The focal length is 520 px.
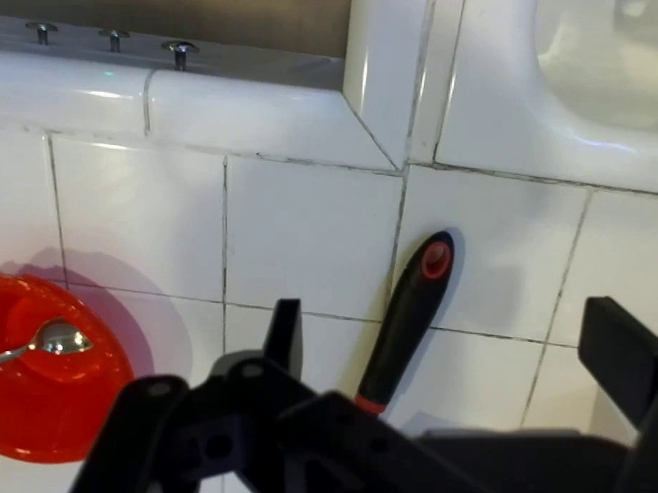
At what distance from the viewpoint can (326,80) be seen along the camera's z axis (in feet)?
1.05

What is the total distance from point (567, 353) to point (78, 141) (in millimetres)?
350

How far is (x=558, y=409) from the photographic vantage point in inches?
14.60

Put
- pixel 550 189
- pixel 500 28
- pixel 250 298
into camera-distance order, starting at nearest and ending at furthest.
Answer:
pixel 500 28, pixel 550 189, pixel 250 298

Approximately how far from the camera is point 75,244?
14.14 inches

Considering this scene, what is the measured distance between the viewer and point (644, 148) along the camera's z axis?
30.0cm

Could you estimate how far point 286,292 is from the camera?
35.5 centimetres

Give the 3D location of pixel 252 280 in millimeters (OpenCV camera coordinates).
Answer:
(-51, 24, 355)

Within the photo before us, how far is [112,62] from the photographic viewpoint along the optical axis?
0.32 meters

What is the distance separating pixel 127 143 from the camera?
0.33 meters

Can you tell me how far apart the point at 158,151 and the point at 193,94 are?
0.04 metres

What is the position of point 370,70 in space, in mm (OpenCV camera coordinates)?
(24, -99, 293)

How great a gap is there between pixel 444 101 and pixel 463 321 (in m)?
0.15

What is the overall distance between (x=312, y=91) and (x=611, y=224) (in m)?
0.20

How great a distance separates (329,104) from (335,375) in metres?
0.19

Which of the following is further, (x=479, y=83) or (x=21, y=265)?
(x=21, y=265)

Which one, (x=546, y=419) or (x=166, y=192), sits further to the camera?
(x=546, y=419)

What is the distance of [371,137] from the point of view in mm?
307

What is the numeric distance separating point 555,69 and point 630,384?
40.0 cm

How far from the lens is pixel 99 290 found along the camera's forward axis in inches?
14.62

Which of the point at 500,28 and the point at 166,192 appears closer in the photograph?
the point at 500,28

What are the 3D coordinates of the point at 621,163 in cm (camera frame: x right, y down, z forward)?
(17.3, -4.9, 30.4)

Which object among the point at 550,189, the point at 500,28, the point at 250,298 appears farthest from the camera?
the point at 250,298
